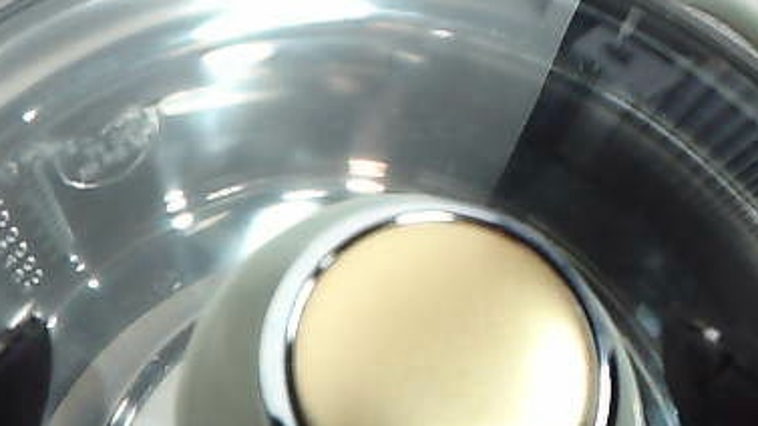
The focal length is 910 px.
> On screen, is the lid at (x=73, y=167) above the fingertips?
yes
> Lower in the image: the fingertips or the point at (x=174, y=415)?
the point at (x=174, y=415)
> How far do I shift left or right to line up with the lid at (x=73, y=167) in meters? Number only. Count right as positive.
-0.065
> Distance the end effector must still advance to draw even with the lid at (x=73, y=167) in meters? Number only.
0.078
